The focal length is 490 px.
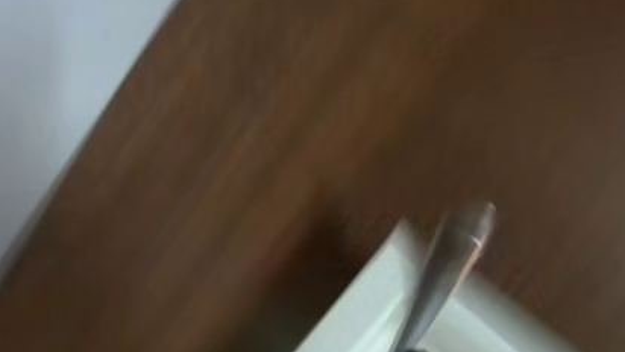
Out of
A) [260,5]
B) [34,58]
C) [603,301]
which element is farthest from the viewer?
[260,5]

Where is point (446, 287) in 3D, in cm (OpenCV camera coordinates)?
(5.7, 4.8, 20.7)

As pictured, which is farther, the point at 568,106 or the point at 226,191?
the point at 226,191

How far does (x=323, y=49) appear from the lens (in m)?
0.271

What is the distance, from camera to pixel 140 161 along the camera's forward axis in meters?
0.300

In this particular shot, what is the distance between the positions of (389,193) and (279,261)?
0.233 ft

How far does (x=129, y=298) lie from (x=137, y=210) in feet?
0.173

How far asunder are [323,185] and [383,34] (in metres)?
0.087

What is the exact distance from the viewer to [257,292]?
0.274 metres

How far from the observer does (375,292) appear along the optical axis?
0.211 metres

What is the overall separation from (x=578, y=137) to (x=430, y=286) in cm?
10.7

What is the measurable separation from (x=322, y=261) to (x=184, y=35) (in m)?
0.156

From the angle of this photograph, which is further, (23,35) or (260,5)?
(260,5)

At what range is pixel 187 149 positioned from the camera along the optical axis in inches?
11.50

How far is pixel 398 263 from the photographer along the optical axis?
0.687 ft

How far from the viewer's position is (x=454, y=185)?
0.818 ft

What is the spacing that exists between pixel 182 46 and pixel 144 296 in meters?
0.150

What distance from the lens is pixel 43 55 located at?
25.4 centimetres

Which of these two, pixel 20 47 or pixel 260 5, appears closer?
pixel 20 47

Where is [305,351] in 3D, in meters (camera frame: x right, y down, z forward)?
(-0.003, 0.078, 0.217)

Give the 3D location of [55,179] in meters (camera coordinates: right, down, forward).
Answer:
(-0.161, 0.003, 0.316)

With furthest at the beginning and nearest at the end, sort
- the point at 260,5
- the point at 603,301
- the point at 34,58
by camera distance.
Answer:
the point at 260,5 > the point at 34,58 > the point at 603,301

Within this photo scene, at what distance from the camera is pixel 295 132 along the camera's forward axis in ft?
0.895
